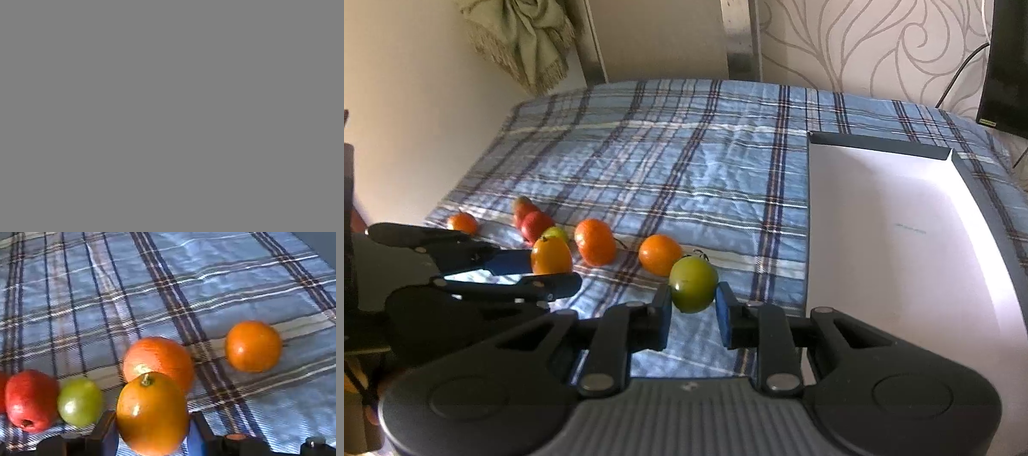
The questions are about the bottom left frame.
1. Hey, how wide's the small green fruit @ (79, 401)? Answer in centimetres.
2.6 centimeters
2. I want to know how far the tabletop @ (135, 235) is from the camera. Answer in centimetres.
33.9 centimeters
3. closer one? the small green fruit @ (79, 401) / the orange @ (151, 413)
the orange
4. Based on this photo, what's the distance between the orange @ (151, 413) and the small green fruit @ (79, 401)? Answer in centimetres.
7.2 centimeters
